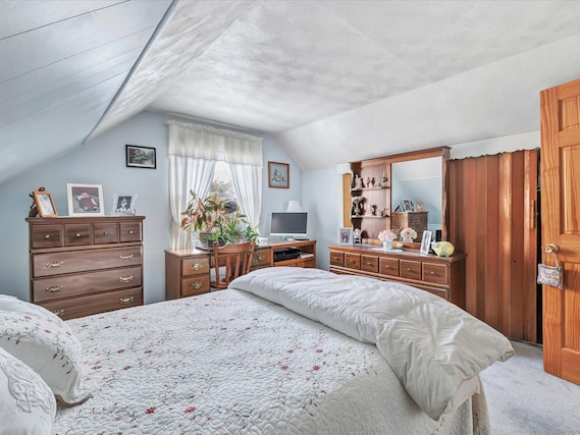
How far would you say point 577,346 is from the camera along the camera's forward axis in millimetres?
2052

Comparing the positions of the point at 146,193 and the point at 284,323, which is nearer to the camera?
the point at 284,323

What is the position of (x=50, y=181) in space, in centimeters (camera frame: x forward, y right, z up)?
(280, -236, 35)

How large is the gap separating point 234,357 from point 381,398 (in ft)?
1.84

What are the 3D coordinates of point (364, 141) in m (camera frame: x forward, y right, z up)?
(3.78, 0.96, 0.99)

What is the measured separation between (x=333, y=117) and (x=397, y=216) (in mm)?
1499

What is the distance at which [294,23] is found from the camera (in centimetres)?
188

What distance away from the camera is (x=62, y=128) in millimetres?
1868

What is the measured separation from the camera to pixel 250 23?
6.19 feet

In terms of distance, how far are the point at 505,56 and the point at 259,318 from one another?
2.68 metres

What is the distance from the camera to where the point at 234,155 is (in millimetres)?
4021

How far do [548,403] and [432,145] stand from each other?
2521 millimetres

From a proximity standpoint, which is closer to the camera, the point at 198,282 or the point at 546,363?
the point at 546,363

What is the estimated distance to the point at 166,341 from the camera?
1297 mm

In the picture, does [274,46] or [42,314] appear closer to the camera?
[42,314]

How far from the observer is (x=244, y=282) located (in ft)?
6.71

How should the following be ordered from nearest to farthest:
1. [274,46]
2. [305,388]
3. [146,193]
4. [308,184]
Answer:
[305,388] → [274,46] → [146,193] → [308,184]

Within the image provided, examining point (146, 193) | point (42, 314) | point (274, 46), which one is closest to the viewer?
point (42, 314)

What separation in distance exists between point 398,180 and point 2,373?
3772 mm

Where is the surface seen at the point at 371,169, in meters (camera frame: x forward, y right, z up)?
(4.01, 1.12, 0.66)

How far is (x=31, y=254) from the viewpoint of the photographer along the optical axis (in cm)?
224

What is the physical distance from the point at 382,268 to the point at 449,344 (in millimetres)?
2352

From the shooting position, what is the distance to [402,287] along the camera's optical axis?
5.57 ft
